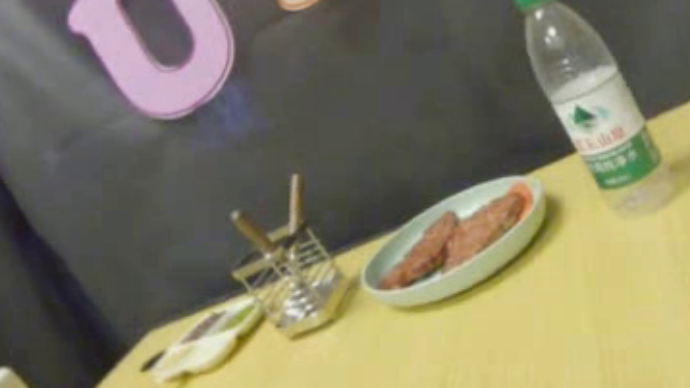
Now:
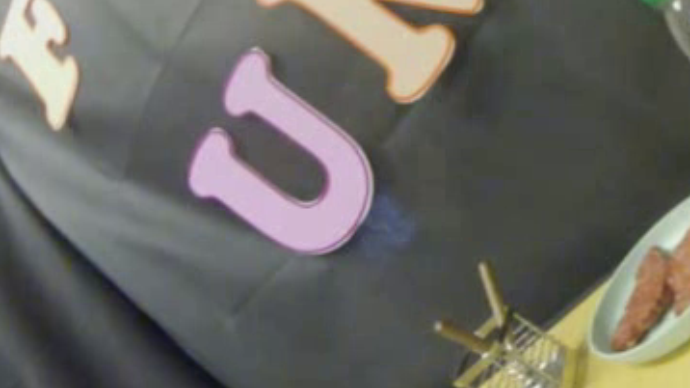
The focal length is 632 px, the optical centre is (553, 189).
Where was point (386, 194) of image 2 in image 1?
[238, 83]
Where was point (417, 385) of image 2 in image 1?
[197, 265]
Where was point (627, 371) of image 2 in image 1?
[384, 310]
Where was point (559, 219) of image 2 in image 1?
[374, 161]
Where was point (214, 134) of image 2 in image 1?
out of view
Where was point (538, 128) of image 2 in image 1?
[390, 74]
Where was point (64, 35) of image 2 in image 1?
out of view
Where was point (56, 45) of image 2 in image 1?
out of view
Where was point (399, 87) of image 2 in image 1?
out of view
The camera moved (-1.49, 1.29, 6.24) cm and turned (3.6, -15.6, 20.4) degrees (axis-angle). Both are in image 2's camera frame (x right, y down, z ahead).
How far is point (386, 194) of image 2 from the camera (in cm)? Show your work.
In image 1: (238, 83)
Lens distortion: too large to triangulate
Depth ≈ 90.8 cm
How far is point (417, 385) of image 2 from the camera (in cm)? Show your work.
In image 1: (197, 265)
Lens distortion: too large to triangulate
Depth ≈ 101.5 cm
